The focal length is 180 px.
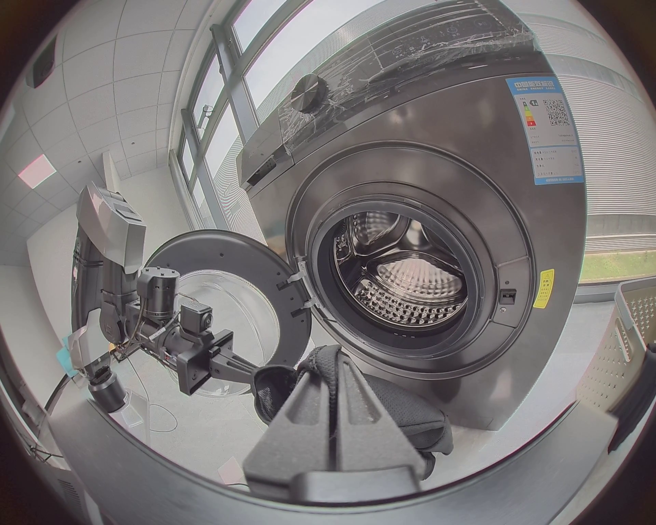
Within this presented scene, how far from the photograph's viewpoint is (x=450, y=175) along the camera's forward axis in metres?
0.160

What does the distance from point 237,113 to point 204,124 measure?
3.708 feet

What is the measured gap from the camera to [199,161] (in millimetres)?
2022

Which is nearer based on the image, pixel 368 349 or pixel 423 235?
pixel 368 349

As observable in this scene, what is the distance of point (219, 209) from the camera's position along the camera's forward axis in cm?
225.3

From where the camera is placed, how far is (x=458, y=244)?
187 mm

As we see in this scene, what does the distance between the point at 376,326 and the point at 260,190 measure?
427mm

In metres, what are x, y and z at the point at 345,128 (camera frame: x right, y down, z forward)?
(0.021, -0.176, 0.198)

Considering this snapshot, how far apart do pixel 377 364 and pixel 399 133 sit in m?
0.467

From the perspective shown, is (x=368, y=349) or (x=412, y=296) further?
(x=412, y=296)

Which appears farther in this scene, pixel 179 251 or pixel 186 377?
pixel 179 251

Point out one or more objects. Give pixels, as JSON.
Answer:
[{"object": "cloth", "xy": [404, 409]}]

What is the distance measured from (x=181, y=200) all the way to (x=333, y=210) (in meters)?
4.109

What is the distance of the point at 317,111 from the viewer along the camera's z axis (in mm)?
200

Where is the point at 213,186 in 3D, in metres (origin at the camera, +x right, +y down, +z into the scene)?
(-1.663, -1.093, 2.166)

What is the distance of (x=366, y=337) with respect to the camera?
1.272ft

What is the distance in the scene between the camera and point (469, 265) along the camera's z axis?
18.8 centimetres

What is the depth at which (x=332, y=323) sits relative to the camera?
45.6cm
